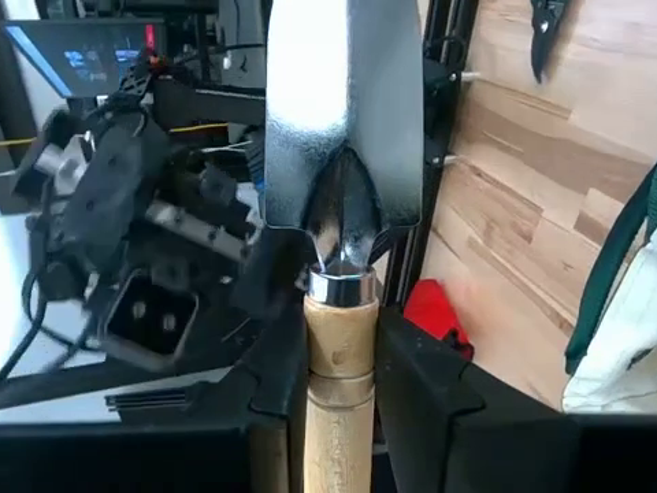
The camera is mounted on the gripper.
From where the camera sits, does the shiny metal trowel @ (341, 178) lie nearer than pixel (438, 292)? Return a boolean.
True
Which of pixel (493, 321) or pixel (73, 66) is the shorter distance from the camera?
pixel (493, 321)
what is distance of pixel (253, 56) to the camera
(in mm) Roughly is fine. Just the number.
1036
